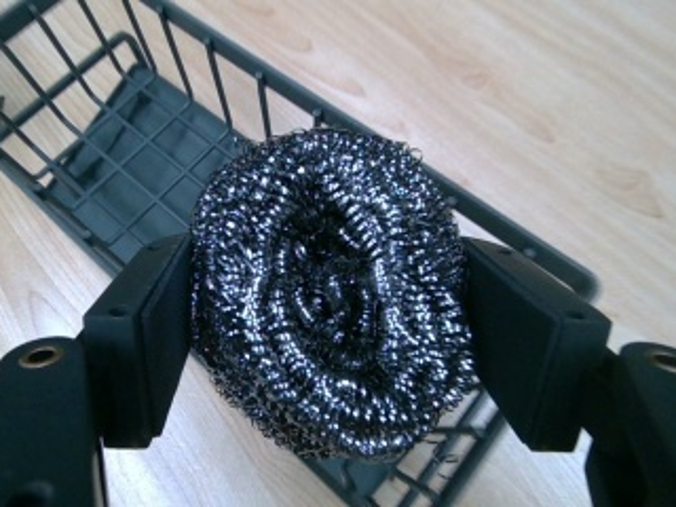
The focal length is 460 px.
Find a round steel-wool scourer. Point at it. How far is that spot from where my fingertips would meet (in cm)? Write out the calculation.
Where the fingertips would meet: pixel (322, 280), depth ≈ 11.2 cm
Round steel-wool scourer: pixel (332, 334), depth ≈ 8.6 cm
Ahead = object depth − fingertip depth = 8.6 − 11.2 = -2.6 cm
Right of the fingertips ≈ 0.0 cm
Down from the fingertips ≈ 0.9 cm
Distance = √(ahead² + right² + down²) = √((-2.6)² + 0.0² + 0.9²) = 2.8 cm
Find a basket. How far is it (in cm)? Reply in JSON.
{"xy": [127, 100], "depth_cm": 23.8}
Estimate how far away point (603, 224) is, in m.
0.240
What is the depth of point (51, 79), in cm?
30.2
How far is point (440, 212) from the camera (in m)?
0.090
